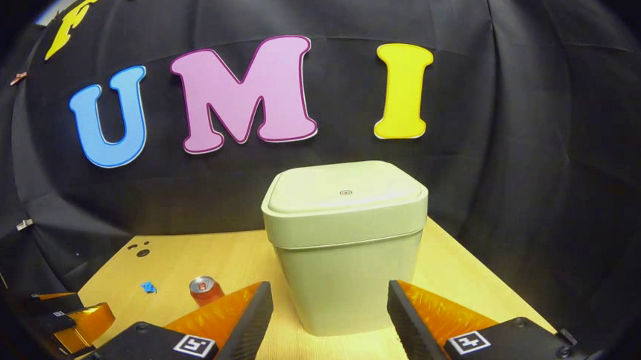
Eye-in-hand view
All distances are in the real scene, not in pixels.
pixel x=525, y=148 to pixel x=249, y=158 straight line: 78 centimetres
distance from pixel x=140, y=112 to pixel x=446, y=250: 88 centimetres
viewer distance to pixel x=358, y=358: 27 centimetres
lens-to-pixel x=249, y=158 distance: 59 centimetres
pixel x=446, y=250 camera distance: 50 centimetres
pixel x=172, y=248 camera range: 65 centimetres
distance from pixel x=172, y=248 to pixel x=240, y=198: 32 centimetres
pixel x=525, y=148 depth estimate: 50 centimetres
